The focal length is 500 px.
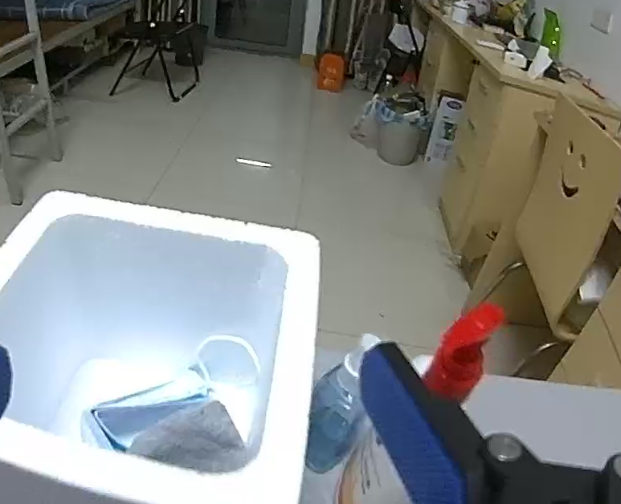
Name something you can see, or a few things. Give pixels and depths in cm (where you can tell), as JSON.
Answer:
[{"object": "chair", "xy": [561, 212], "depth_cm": 103.8}, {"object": "clear blue bottle", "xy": [332, 412]}, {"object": "blue face mask", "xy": [140, 408], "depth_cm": 30.0}, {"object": "grey cloth", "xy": [196, 441], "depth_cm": 29.6}, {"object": "red trigger", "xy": [459, 357]}, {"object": "white foam box", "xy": [248, 501], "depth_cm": 16.3}]

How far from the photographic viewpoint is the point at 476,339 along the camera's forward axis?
0.656ft

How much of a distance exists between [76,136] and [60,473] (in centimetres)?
232.9

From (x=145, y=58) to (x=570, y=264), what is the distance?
3033 mm

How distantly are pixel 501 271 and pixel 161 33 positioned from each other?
91.01 inches

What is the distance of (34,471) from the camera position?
0.148 m

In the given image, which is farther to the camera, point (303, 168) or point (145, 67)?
point (145, 67)

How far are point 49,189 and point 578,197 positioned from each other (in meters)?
1.837

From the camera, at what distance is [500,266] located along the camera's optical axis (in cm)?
143.5

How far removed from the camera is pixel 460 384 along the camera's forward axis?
224 millimetres

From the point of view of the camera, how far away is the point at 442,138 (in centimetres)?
241.9

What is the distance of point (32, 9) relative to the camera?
1532mm

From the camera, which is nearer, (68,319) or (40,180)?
(68,319)

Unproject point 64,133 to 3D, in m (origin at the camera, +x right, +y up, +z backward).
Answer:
(-1.189, 0.581, -2.148)

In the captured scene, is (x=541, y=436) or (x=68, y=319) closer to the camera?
(x=68, y=319)

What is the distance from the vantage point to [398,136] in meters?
2.363

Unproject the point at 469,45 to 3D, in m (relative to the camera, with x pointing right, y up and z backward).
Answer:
(0.693, 0.808, -1.827)

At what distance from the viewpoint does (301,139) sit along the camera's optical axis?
2511 millimetres
